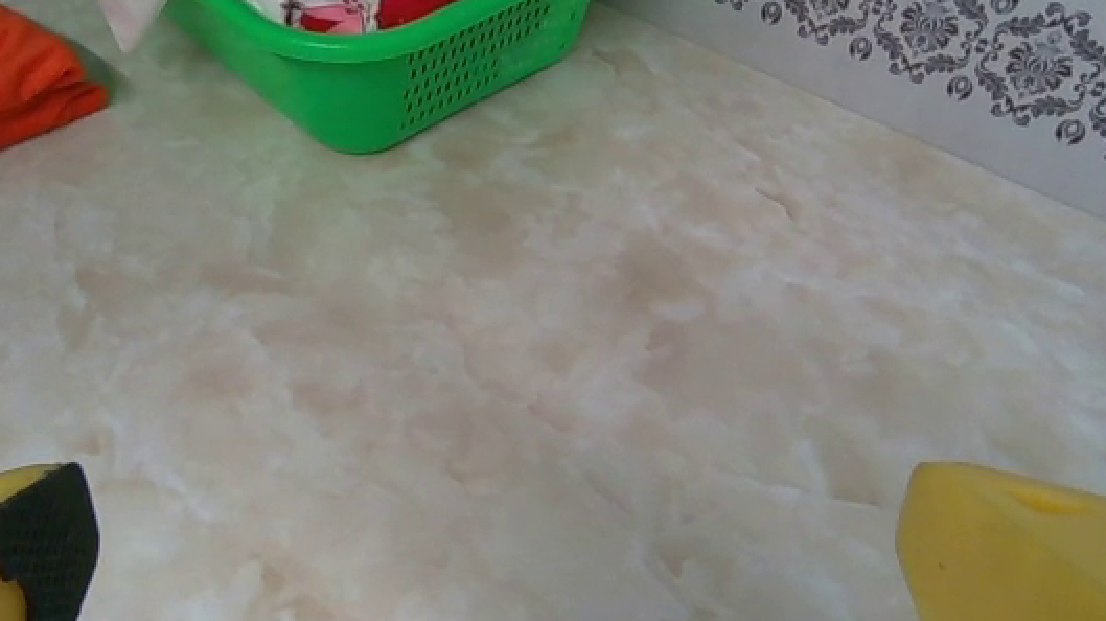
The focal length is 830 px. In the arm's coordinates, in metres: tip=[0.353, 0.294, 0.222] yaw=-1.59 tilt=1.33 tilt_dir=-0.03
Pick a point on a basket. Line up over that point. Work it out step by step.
Basket: pixel (371, 90)
Where the gripper would land: below the picture
Error right in the picture ≈ -0.055 m
Error up in the picture ≈ 0.303 m
Picture right, in the arm's axes = (cos(yaw), sin(yaw)) = (cos(-1.59), sin(-1.59)) = (-0.019, -1.000)
Picture up, in the arm's axes = (-sin(yaw), cos(yaw)) = (1.000, -0.019)
Move = error right × picture right + error up × picture up = -0.055 × (-0.019, -1.000) + 0.303 × (1.000, -0.019) = (0.304, 0.049) m
Goal = tip + move = (0.353, 0.294) + (0.304, 0.049) = (0.657, 0.343) m
Distance to move = √(0.304² + 0.049²) = 0.308 m
Already lined up (within 0.02 m)? 0.308 ≥ 0.02, so no
